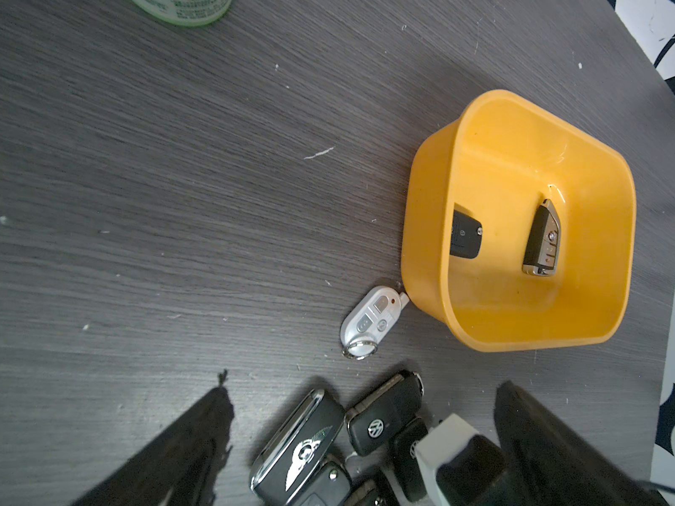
(1) What's the distance between the gripper's fingertips and the black flip key at (388, 408)?
Solution: 13.5 centimetres
(2) Where's the silver car key at (290, 459) relative to you, gripper frame, all three ways?
Solution: 4.4 centimetres to the left, 10.5 centimetres down and 3.9 centimetres forward
